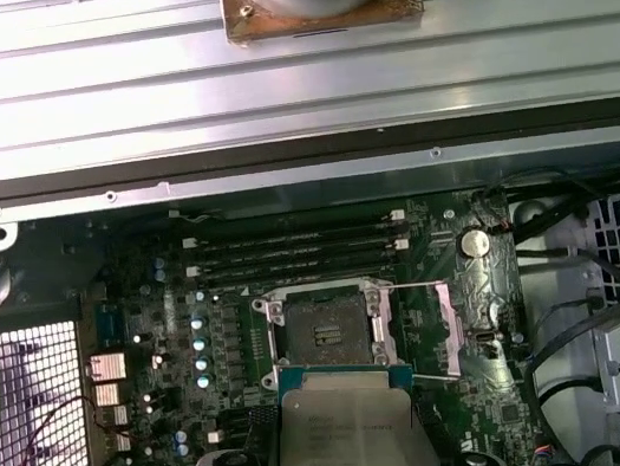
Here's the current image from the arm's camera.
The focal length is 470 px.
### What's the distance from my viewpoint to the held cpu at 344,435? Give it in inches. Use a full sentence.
Seen from the camera, the held cpu at 344,435 lies at a depth of 5.9 in.

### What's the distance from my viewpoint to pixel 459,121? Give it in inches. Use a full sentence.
Seen from the camera, pixel 459,121 lies at a depth of 7.6 in.

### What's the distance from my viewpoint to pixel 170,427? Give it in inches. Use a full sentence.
Seen from the camera, pixel 170,427 lies at a depth of 13.1 in.

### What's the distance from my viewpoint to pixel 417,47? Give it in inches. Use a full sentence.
Seen from the camera, pixel 417,47 lies at a depth of 14.7 in.

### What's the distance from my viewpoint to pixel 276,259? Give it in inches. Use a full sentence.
Seen from the camera, pixel 276,259 lies at a depth of 13.4 in.

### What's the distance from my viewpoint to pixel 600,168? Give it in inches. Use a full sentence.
Seen from the camera, pixel 600,168 lies at a depth of 13.0 in.

